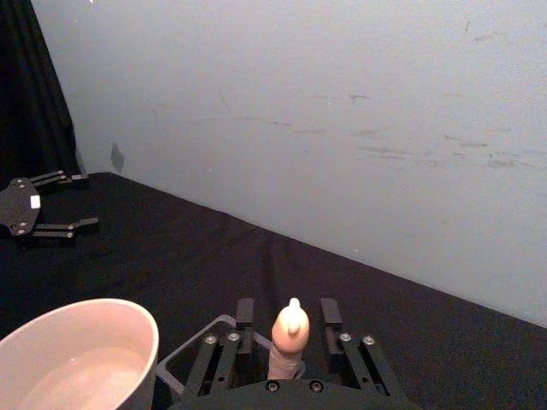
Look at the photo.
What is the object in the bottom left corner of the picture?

A pale pinkish-white bowl

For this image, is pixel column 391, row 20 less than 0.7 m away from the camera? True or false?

True

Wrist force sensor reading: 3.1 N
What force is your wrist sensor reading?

My wrist force sensor reads 3.1 N.

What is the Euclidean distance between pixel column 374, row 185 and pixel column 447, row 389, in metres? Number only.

0.225

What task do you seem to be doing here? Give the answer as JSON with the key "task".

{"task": "picking up or moving a small object with the gripper"}

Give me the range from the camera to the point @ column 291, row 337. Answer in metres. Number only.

0.146

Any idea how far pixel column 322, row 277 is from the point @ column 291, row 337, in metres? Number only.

0.294

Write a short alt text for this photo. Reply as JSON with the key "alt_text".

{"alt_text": "A robot gripper's view of a flesh-coloured object between its fingers, with a pale bowl and another gripper on a black cloth in front of a scuffed grey wall"}

